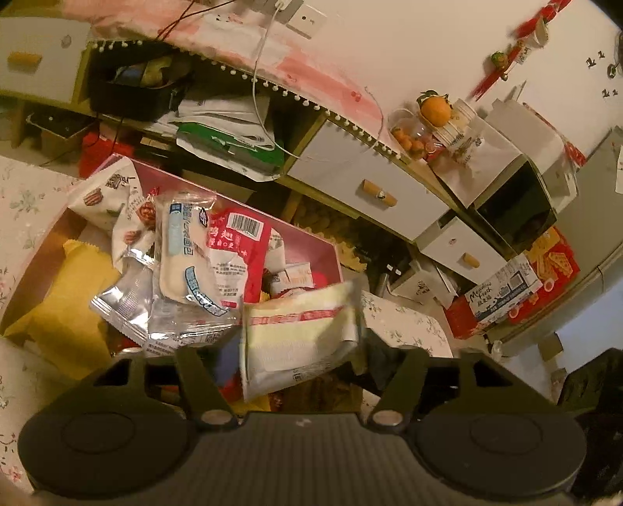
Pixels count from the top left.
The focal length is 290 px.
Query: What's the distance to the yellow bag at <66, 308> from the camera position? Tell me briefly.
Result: 113 millimeters from the camera.
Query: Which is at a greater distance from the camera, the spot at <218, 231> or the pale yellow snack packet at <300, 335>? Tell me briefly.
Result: It's the spot at <218, 231>.
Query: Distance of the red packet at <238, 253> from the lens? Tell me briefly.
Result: 215 millimeters or so.
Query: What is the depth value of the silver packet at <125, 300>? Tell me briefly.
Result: The camera is 139 millimeters from the silver packet at <125, 300>.
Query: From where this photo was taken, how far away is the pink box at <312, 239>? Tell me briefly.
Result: 306 millimeters.
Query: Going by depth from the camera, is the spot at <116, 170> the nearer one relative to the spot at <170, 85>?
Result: yes
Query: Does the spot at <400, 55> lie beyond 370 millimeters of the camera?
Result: yes
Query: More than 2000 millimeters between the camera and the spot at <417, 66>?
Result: no
